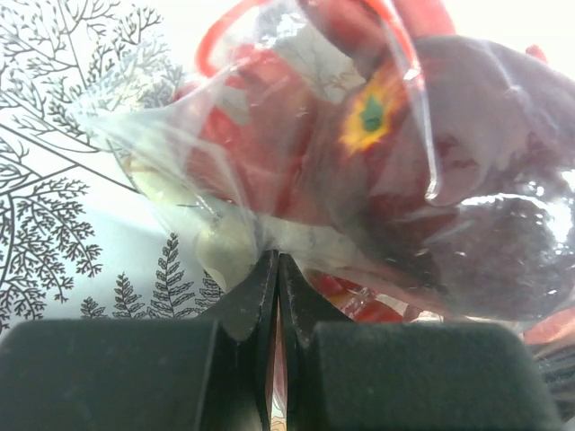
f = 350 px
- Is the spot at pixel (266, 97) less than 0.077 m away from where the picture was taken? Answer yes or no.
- No.
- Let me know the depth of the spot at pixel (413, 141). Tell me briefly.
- I'd estimate 0.101 m.
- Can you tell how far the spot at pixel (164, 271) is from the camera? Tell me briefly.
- Roughly 0.123 m.
